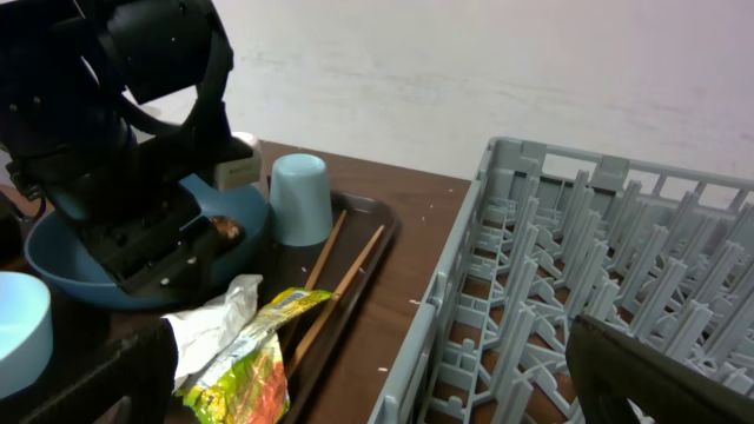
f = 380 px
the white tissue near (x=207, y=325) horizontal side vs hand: left
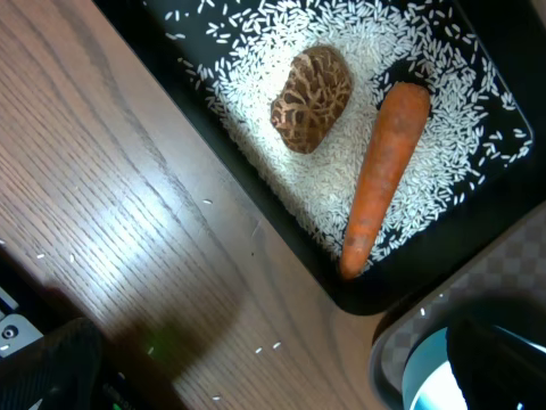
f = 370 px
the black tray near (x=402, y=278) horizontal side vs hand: right
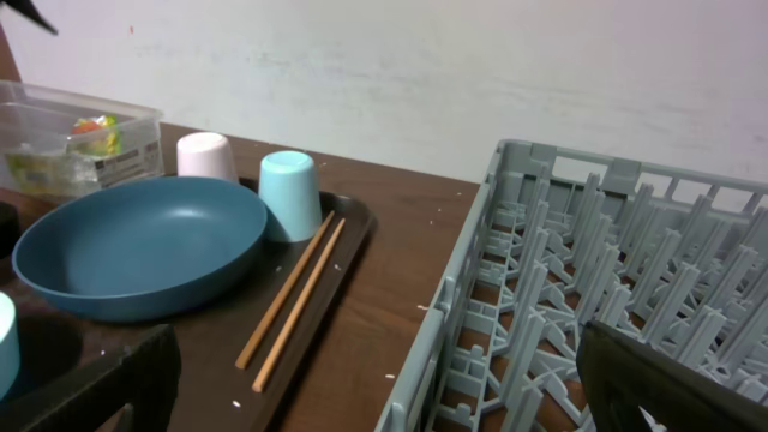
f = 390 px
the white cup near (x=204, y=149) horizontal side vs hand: left
